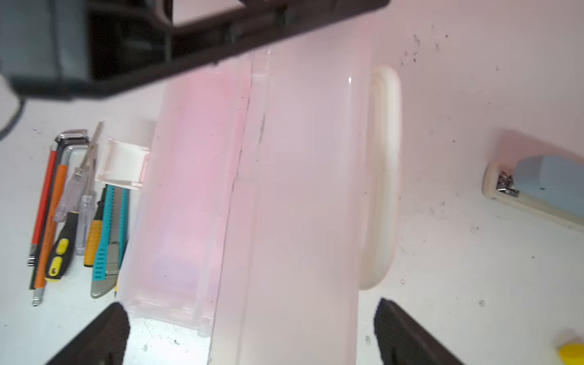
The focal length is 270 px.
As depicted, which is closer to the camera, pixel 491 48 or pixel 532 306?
pixel 532 306

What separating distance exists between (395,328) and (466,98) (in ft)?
1.23

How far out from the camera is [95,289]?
313mm

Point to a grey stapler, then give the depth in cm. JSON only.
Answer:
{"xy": [568, 192], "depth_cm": 29.7}

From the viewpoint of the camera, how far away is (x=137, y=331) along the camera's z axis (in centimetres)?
32.4

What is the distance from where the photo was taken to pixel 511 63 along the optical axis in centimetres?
39.2

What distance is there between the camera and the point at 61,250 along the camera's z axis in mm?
321

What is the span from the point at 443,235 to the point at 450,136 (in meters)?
0.12

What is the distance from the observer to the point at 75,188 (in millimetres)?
349

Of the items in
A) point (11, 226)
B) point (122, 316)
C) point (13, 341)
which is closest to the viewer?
point (122, 316)

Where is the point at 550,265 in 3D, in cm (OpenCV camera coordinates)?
(26.7, 7.9, 34.4)

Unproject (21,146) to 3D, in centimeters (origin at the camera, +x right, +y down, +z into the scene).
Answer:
(-43.0, -5.2, 36.6)

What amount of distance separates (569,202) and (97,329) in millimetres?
390

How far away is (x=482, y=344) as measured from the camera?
32.8 cm

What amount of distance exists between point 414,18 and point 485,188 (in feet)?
0.77

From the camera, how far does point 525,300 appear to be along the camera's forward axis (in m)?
0.34

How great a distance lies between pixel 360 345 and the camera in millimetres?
326

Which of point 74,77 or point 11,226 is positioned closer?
point 74,77
